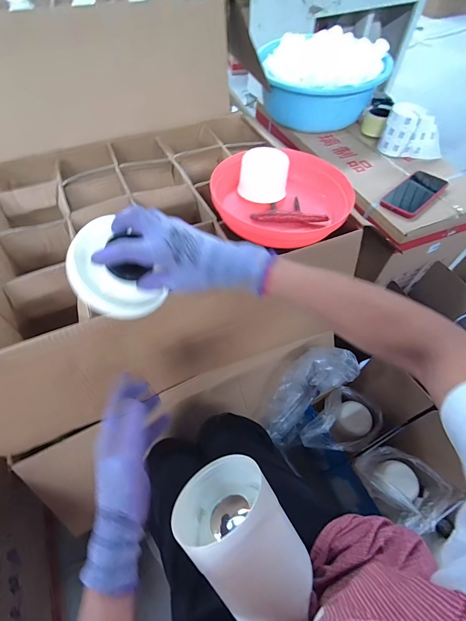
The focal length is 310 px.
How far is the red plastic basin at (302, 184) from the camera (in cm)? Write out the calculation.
Endpoints: (210, 197), (355, 197)
Actual span ≈ 24.9 cm
Span in pixels = 355 − 210 = 145 px
Distance from the camera = focal length × actual span ÷ span in pixels = 310 × 24.9 ÷ 145 = 53.2 cm
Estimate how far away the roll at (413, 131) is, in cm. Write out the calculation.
Endpoints: (378, 143), (439, 143)
Actual span ≈ 15.6 cm
Span in pixels = 439 − 378 = 61 px
Distance from the camera = focal length × actual span ÷ span in pixels = 310 × 15.6 ÷ 61 = 79.3 cm
